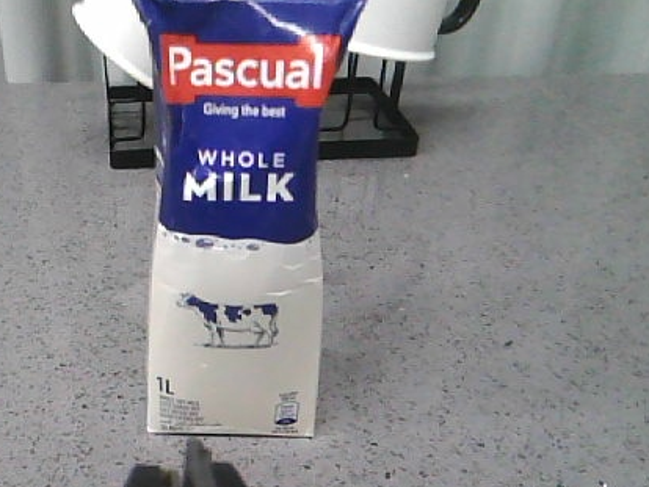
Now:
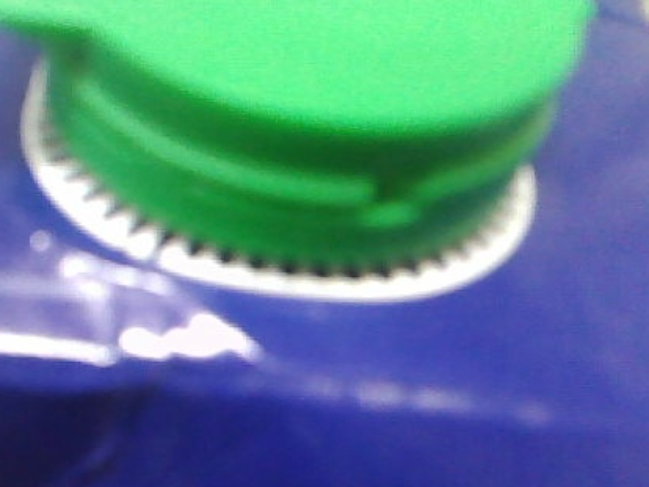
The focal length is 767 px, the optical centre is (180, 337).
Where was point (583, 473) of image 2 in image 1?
out of view
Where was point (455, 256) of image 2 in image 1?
out of view
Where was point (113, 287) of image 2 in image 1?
out of view
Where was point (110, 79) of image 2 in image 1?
out of view
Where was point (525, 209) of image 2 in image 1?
out of view
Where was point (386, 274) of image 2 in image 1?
out of view
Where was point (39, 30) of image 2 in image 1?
out of view
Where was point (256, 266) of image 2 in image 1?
out of view
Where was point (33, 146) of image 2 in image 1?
out of view
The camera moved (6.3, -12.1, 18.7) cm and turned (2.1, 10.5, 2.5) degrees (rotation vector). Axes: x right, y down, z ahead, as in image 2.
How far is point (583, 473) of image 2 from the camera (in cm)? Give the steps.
Match in image 1: out of view, so can't triangulate
Depth by eye ~ 6.1 cm
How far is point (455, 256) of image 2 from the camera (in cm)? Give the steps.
Match in image 1: out of view, so can't triangulate
Depth by eye ~ 6.9 cm
